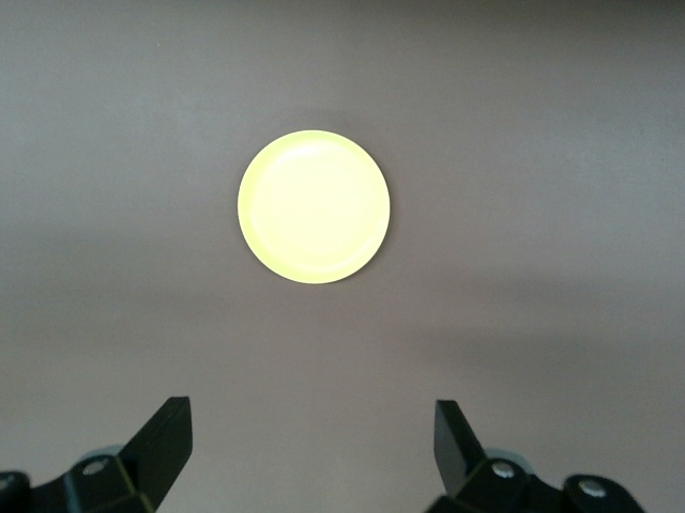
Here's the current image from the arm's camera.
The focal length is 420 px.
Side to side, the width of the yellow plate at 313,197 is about 19 centimetres.
